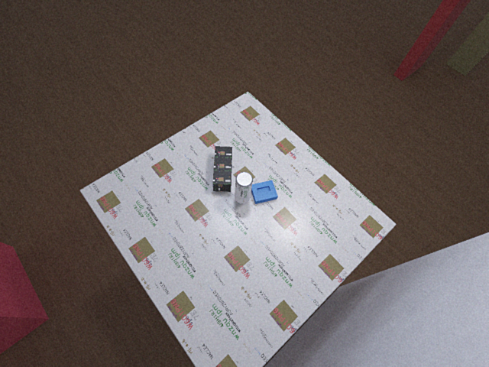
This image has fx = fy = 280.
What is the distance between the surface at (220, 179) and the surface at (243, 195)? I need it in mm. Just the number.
102

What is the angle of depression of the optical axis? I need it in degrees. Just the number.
62

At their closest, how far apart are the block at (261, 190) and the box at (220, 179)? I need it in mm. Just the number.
66

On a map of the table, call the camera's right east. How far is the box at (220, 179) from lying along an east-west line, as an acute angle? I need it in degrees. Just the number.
90

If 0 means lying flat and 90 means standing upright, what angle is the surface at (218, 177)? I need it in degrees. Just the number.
0

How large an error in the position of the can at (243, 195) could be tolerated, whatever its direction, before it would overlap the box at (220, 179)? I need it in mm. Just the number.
17

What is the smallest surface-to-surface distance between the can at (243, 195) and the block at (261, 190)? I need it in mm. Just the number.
10

